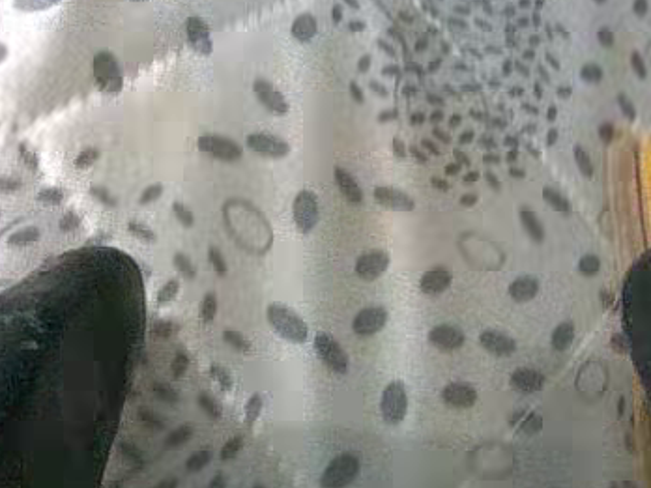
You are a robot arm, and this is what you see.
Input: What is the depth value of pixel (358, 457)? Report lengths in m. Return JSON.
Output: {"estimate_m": 0.127}
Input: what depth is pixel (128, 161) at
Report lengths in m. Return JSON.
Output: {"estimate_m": 0.125}
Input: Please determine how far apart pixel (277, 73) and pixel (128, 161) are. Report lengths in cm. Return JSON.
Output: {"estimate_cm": 3.5}
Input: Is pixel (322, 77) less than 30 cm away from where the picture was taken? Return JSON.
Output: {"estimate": true}
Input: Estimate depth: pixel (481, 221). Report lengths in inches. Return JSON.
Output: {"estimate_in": 6.1}
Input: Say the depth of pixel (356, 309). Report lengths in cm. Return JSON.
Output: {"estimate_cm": 13.5}
